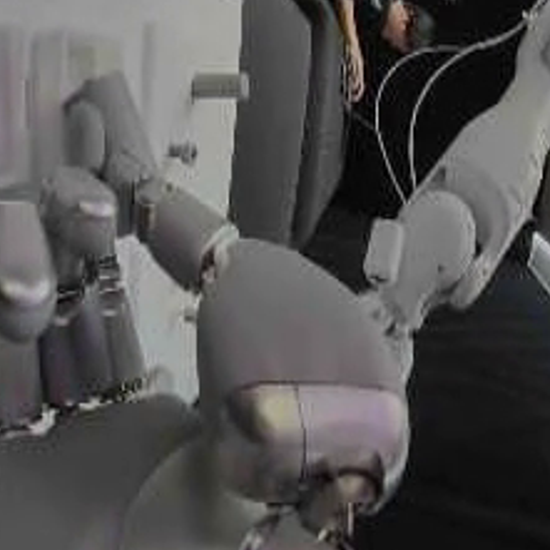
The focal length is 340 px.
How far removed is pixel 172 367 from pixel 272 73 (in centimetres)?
33.3

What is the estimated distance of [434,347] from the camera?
5.381ft

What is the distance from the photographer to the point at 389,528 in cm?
92.5

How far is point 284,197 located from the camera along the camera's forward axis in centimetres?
64.1

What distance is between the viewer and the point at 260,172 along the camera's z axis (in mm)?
461

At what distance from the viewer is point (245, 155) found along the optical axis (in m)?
0.390

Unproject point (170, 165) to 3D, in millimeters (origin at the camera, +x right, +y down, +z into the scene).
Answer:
(-73, -62, 224)

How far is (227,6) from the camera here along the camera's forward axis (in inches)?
10.52

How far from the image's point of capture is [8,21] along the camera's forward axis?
0.281 ft

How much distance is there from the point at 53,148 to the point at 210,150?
0.177 meters

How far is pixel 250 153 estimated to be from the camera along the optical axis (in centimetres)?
40.2

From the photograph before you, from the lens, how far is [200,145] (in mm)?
264

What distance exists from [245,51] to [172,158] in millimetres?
172

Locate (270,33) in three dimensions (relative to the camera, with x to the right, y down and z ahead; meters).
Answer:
(0.008, -0.250, 0.399)

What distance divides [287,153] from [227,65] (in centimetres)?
32.0

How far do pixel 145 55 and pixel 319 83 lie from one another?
888 mm

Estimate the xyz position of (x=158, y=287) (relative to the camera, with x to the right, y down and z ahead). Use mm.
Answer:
(-90, 9, 251)

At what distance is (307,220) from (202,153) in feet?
2.715
